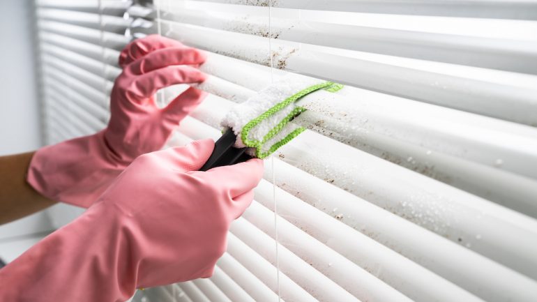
object width the black handle (millimetres): 27
line length the black handle seen at (x=225, y=153) to the cleaning cloth seen at (x=273, y=114) (millimetres): 59
the black handle/the pink rubber glove seen at (x=125, y=123) closer to camera: black handle
